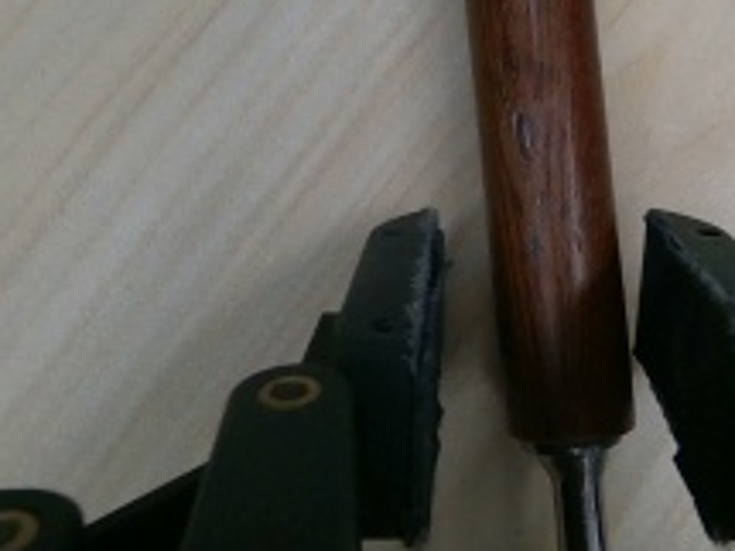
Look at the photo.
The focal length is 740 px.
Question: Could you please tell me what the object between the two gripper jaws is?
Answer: A wooden handle with a metal shaft

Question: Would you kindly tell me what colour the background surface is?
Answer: The surface is a pale greyish beige.

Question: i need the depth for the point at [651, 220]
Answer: 8.8 centimeters

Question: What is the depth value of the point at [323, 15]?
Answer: 11.7 centimeters

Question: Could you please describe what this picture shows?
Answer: A dark gripper's two jaws are open on either side of a brown wooden handle with a shiny metal shaft, above a pale surface with a wood-grain look.

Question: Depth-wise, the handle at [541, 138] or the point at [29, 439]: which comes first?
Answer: The handle at [541, 138]

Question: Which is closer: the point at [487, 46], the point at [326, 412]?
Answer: The point at [326, 412]

